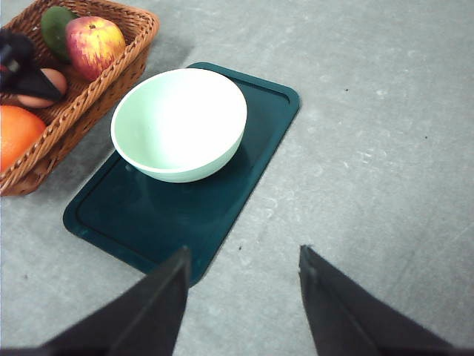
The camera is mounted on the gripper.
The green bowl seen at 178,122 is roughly 13.0 cm across.
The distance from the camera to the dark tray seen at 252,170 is 35.8 cm.
